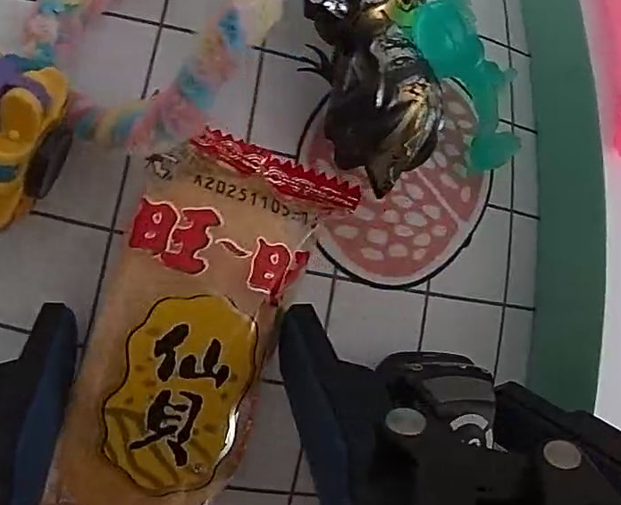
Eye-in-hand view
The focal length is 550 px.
which farther pixel (52, 93) or pixel (446, 142) ... pixel (446, 142)
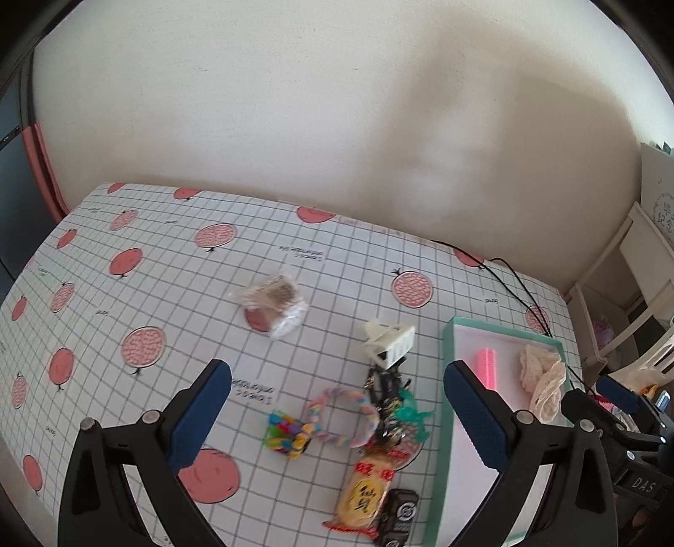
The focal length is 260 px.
which farther pixel (395, 496) or pixel (290, 465) ... pixel (290, 465)
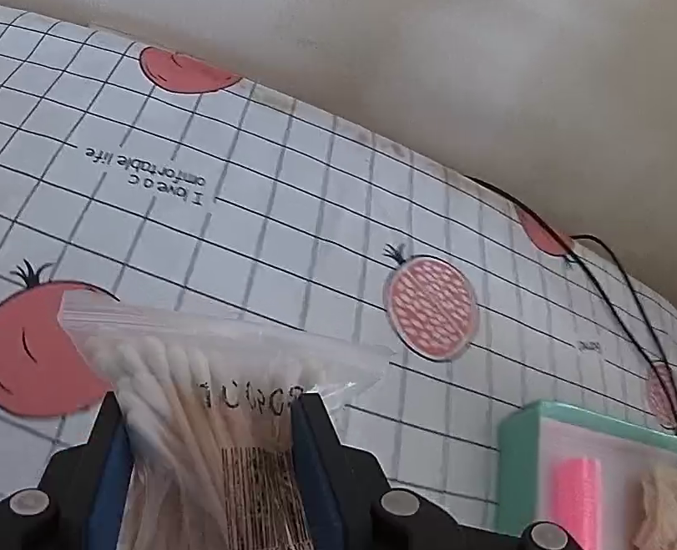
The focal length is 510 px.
which farther pixel (189, 63) or pixel (222, 22) ... pixel (222, 22)
